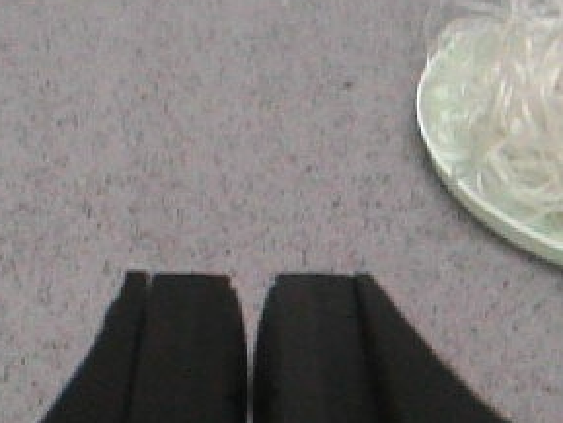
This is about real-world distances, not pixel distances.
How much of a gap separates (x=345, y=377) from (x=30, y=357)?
0.287 meters

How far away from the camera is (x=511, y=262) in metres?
0.417

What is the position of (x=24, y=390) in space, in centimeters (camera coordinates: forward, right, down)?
(35.5, -9.4, 6.5)

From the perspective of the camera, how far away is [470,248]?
0.420 meters

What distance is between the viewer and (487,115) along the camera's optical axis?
0.415 meters

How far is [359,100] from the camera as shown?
1.599 feet

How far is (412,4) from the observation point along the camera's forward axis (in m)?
0.554

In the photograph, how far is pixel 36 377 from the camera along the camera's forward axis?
35.9 cm

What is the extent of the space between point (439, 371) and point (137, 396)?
2.9 cm

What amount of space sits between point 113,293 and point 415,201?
0.143 m

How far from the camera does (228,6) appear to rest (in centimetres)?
54.0

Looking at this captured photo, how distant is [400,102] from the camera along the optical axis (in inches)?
19.22

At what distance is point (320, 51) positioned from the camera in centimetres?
51.5

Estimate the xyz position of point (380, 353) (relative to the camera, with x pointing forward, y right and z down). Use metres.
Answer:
(0.097, 0.010, 0.014)

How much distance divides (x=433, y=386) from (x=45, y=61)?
1.423 ft

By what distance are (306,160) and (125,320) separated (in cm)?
35.1

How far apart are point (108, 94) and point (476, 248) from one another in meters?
0.195

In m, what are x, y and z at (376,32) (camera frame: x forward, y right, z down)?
(0.532, 0.054, -0.101)

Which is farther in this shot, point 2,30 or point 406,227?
point 2,30
